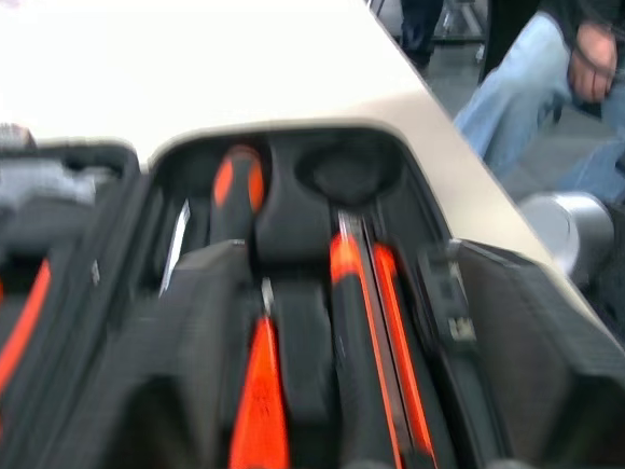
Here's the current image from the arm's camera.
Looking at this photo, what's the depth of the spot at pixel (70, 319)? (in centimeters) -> 15.7 cm
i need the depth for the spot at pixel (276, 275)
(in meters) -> 0.185 m
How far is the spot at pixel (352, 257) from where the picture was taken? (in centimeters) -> 17.3 cm
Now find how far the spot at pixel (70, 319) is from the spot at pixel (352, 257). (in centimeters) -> 11.0 cm
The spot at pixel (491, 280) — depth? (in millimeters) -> 80 mm
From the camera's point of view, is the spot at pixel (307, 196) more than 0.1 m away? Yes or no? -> Yes
